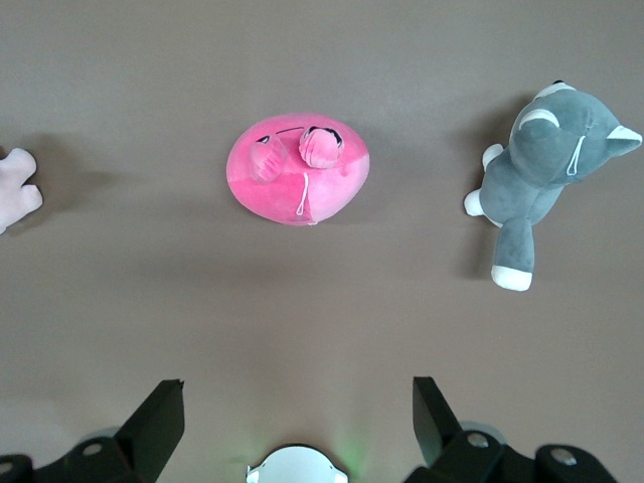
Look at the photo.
Prompt: Which of these two is further from the camera: point x=524, y=148, point x=5, y=191? Reply in plain English.
Response: Between point x=524, y=148 and point x=5, y=191, the one lying at greater depth is point x=5, y=191.

Prompt: If I'm looking through this camera, how far away is point x=323, y=103 in mm? Reply in plain English.
Response: From the lens, point x=323, y=103 is about 576 mm away.

Prompt: What distance is point x=186, y=101 from the camera at in mm? Reply in plain English.
Response: Point x=186, y=101 is at a depth of 576 mm.

Prompt: Estimate depth: point x=385, y=115. Report lengths in mm. Reply in plain English.
Response: From the lens, point x=385, y=115 is about 579 mm away.

Prompt: What's the distance to point x=296, y=242 from the camera position in mm? Reply in plain English.
Response: The camera's distance to point x=296, y=242 comes out to 629 mm.

Prompt: How much distance lies between point x=296, y=242 and point x=280, y=16, point to point in mm? Reply in plain English.
Response: Taking depth into account, point x=296, y=242 and point x=280, y=16 are 330 mm apart.

Prompt: So is point x=280, y=16 further from the camera than 400 mm, would you say?
Response: yes

